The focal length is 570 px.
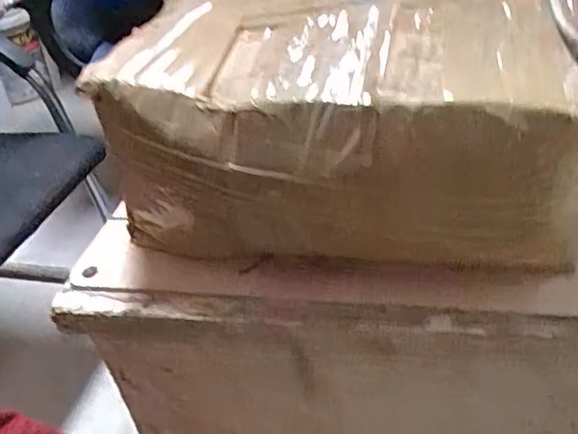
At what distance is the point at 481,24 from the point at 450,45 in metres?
0.022

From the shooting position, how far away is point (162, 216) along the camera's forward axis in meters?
0.305

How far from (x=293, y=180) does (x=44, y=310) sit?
1.344 m

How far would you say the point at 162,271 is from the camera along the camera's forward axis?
0.338 meters

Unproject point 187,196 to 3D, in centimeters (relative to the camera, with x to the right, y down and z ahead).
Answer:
(-4.8, -1.0, 27.9)

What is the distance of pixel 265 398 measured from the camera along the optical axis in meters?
0.320

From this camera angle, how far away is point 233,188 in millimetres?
257

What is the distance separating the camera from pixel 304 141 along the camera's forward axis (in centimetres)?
23.7

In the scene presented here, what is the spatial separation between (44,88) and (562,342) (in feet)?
3.577

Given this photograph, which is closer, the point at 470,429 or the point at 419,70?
the point at 419,70

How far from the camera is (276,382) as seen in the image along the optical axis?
0.309m

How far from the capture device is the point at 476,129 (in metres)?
0.217

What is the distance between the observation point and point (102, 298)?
1.002 feet

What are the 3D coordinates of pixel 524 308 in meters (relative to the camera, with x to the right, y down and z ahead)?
(0.109, 0.043, 0.257)

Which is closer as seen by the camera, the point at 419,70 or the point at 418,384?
the point at 419,70

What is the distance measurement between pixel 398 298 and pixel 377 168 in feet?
0.235

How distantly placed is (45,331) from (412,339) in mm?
1341

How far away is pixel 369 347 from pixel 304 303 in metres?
0.038

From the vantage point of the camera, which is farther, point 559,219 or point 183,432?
point 183,432

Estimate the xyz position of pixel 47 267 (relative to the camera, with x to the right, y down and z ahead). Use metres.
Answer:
(-0.587, 0.122, 1.469)

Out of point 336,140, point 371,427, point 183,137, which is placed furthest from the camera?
point 371,427

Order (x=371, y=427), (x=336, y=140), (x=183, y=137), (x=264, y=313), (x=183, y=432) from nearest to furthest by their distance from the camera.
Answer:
1. (x=336, y=140)
2. (x=183, y=137)
3. (x=264, y=313)
4. (x=371, y=427)
5. (x=183, y=432)

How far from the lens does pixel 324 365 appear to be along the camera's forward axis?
0.292 meters
